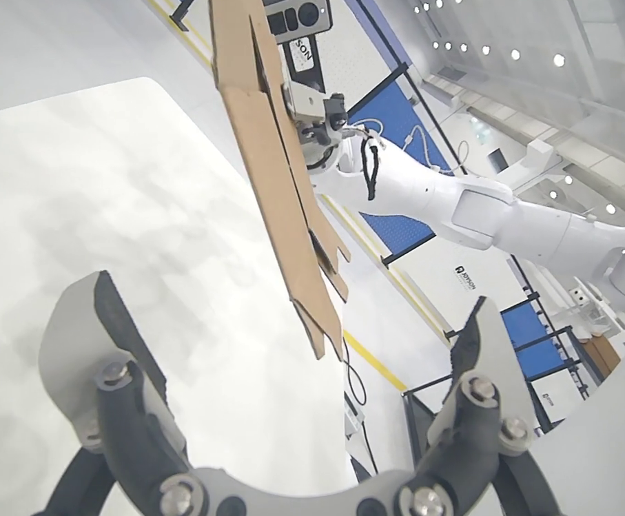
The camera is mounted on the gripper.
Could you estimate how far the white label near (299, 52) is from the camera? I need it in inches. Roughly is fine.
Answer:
13
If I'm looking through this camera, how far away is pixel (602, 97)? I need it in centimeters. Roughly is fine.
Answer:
470
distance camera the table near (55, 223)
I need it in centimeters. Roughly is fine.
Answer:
30
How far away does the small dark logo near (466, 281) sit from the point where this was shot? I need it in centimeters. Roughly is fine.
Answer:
358
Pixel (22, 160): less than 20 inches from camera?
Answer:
yes
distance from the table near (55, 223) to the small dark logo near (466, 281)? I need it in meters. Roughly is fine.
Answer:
3.82
